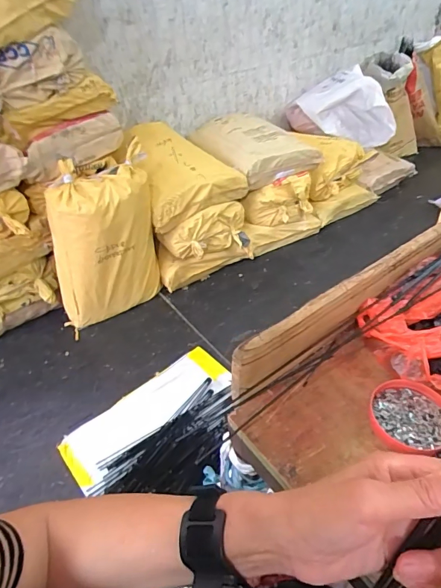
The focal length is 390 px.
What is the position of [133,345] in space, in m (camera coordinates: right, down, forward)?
(-0.354, 0.210, 1.573)

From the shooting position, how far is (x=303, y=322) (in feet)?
1.381

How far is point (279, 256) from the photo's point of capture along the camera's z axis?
201.1 centimetres

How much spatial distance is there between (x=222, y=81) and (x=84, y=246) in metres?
1.295

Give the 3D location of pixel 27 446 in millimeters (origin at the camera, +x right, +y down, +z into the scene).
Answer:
(-610, 483, 1222)

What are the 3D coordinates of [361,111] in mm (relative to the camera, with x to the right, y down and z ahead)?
(770, -998, 2119)

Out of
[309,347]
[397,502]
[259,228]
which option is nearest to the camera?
[397,502]

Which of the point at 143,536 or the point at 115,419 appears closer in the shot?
the point at 143,536

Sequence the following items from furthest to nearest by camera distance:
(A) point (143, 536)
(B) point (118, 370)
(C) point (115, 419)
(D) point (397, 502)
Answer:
(B) point (118, 370) → (C) point (115, 419) → (A) point (143, 536) → (D) point (397, 502)

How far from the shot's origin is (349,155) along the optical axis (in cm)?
201.4

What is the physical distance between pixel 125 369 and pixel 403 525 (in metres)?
1.334

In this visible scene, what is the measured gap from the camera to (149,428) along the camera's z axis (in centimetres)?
126.2

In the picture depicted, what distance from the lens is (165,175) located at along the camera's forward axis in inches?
65.40

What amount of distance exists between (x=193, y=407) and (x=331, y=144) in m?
1.532

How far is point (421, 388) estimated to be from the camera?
43.1 centimetres

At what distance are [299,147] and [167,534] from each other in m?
1.863

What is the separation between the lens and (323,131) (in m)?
2.258

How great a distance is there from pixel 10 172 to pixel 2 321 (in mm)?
577

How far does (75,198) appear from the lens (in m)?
1.377

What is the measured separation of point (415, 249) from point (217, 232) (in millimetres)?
1287

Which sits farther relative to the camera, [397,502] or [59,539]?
[59,539]

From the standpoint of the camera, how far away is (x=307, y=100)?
88.73 inches

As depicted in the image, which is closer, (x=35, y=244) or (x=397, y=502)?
(x=397, y=502)
